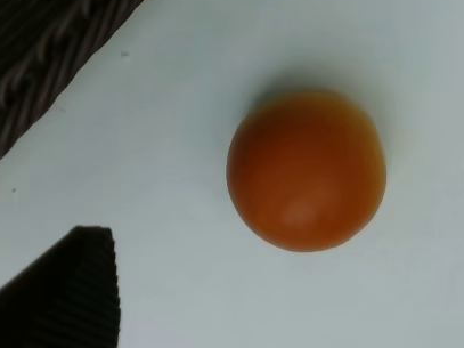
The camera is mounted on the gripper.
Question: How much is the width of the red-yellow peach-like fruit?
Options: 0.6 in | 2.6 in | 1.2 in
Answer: 2.6 in

